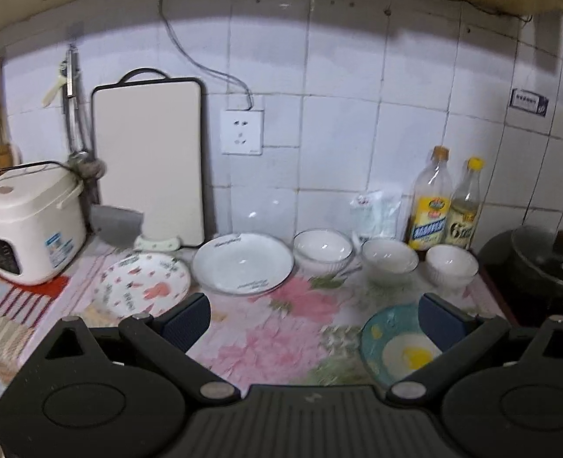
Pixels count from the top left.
Operator: Distance from the cutting board at (149, 160) to the rice cooker at (29, 220), in centimeters?
Robot: 29.2 cm
Operator: How far off is the spot at (471, 266) from whoever took this picture, in centimeters?
Robot: 60.4 cm
Operator: For this image, determine the depth of the lidded pot at (552, 262). Answer in centimeters.
Robot: 51.1 cm
